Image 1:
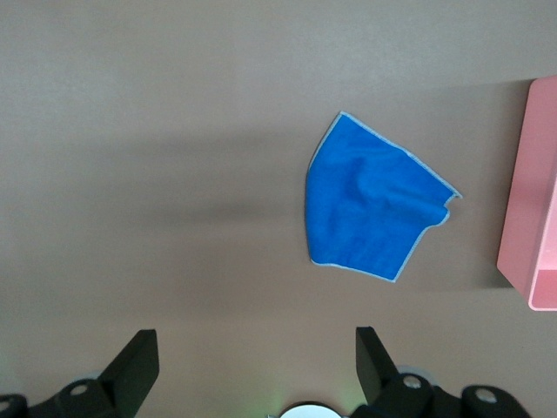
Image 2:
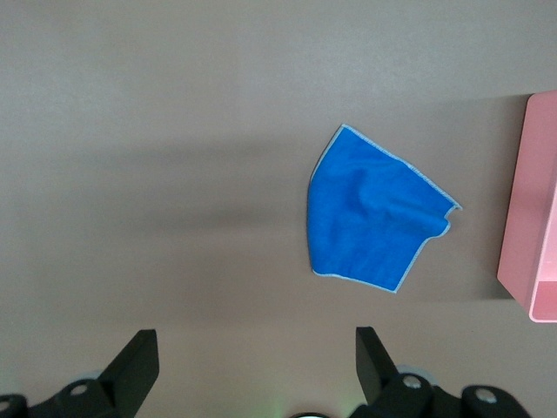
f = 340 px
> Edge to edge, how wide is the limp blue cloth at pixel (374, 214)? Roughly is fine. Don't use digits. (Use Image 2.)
twenty-two centimetres
